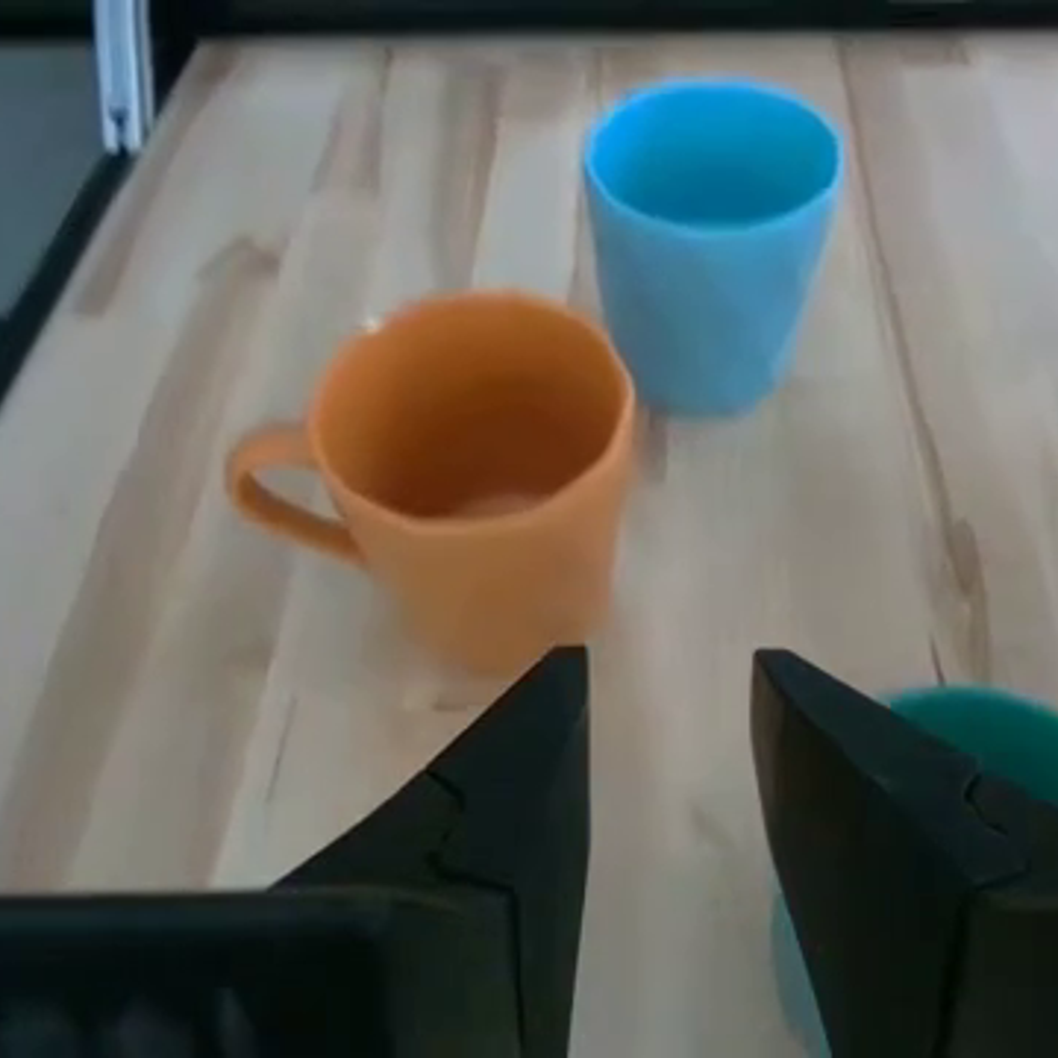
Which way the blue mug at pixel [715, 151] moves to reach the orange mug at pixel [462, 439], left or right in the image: left.
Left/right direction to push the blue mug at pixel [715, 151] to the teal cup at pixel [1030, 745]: right.
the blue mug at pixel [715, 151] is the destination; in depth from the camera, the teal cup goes farther
